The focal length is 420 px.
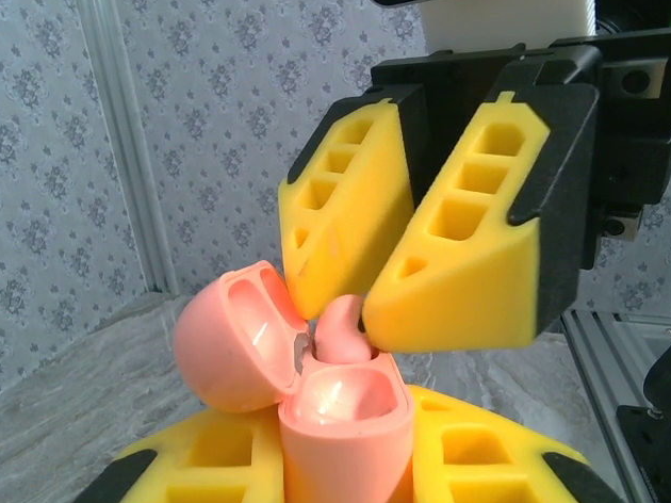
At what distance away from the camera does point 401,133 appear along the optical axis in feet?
0.394

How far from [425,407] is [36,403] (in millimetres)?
594

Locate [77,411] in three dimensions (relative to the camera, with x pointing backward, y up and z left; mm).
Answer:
(-488, -189, 305)

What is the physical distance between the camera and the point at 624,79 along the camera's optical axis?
100mm

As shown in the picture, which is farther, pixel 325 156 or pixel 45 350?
pixel 45 350

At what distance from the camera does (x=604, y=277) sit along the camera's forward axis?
61.1 centimetres

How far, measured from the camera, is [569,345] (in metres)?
0.568

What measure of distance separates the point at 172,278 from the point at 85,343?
0.746 feet

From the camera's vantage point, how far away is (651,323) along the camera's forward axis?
0.597 metres

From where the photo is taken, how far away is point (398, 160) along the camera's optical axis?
0.393 feet

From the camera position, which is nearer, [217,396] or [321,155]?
[217,396]

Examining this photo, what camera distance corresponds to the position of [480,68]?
120 millimetres

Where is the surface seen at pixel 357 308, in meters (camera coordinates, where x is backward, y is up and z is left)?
(-0.085, -0.012, -0.004)

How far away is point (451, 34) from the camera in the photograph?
13.4cm

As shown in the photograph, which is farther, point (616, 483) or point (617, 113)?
point (616, 483)

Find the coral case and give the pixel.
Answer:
(342, 422)

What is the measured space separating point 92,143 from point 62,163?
0.225ft

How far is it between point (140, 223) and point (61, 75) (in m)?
0.265

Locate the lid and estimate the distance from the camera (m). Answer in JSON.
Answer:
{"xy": [232, 337], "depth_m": 0.063}
